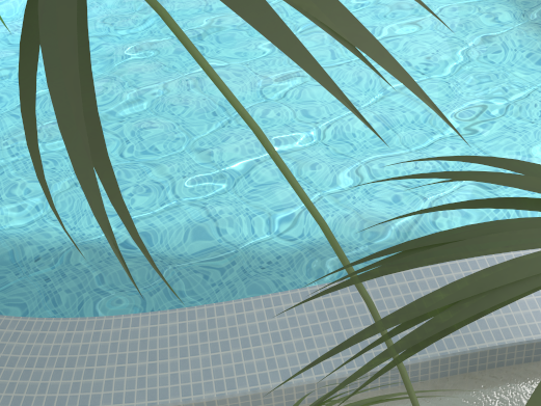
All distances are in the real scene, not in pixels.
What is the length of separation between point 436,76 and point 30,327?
7.44ft

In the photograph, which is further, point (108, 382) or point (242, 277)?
point (242, 277)

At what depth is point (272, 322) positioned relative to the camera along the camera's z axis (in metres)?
2.48

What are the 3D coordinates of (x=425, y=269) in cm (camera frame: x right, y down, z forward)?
(43, 19, 260)

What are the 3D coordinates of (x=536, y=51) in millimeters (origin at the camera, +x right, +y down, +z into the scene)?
(1168, -664, 4180)

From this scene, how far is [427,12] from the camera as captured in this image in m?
4.57

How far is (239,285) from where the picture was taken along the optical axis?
3.11 m

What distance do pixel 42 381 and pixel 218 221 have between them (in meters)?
1.18

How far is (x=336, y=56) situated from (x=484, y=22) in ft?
2.39

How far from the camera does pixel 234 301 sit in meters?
2.56

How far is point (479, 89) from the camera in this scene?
397 cm

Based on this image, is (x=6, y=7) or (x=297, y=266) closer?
(x=297, y=266)

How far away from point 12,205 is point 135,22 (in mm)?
1554

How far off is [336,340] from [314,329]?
72mm

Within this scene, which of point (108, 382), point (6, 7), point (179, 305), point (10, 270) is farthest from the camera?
point (6, 7)

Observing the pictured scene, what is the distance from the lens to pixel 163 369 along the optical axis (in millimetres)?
2373

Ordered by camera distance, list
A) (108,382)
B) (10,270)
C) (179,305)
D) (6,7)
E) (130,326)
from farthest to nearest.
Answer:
(6,7)
(10,270)
(179,305)
(130,326)
(108,382)

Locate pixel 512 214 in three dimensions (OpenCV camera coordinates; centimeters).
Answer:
(85, 4, 329)

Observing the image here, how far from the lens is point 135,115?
4060 millimetres

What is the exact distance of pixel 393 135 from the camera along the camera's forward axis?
3.75m

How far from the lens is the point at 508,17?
176 inches

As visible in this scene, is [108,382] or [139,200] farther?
[139,200]

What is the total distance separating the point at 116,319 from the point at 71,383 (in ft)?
0.82
